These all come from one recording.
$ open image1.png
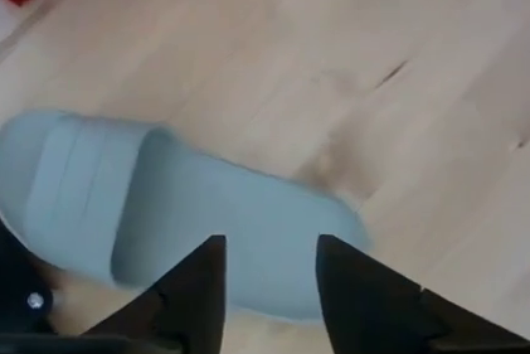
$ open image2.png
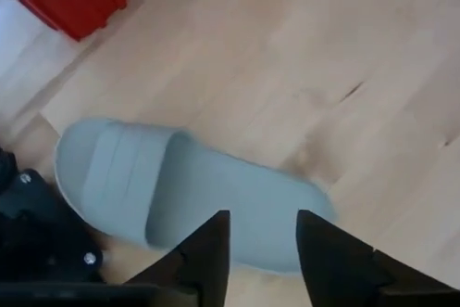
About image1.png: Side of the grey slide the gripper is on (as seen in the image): right
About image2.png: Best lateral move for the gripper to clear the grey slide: right.
